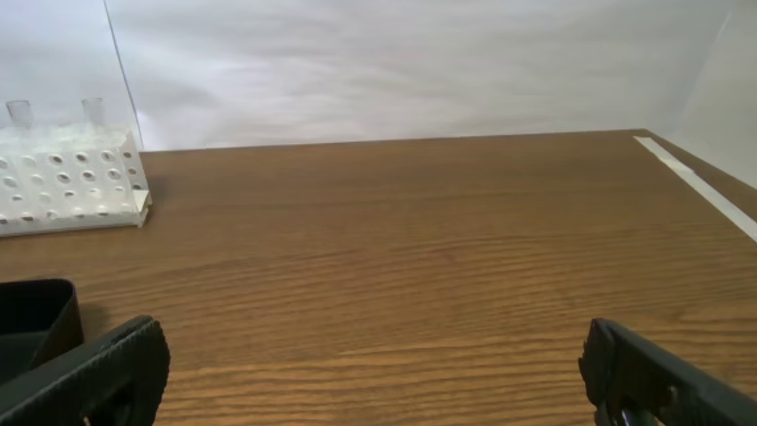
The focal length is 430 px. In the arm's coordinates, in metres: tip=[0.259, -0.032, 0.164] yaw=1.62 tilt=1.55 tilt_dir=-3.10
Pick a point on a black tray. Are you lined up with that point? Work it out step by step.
Black tray: at (15, 318)
Where the gripper would land if lowered vertically: below the image
Error right in the image ~ -0.265 m
Error up in the image ~ 0.161 m
Image right, in the arm's axes = (cos(yaw), sin(yaw)) = (cos(1.62), sin(1.62)) = (-0.049, 0.999)
Image up, in the arm's axes = (-sin(yaw), cos(yaw)) = (-0.999, -0.049)
Move = error right * image right + error up * image up = -0.265 * (-0.049, 0.999) + 0.161 * (-0.999, -0.049) = (-0.148, -0.273) m
Target = tip + move = (0.259, -0.032) + (-0.148, -0.273) = (0.111, -0.305) m
Length of the move = sqrt((-0.148)**2 + (-0.273)**2) = 0.311 m
Lined up (within 0.02 m)? 0.311 >= 0.02, so no
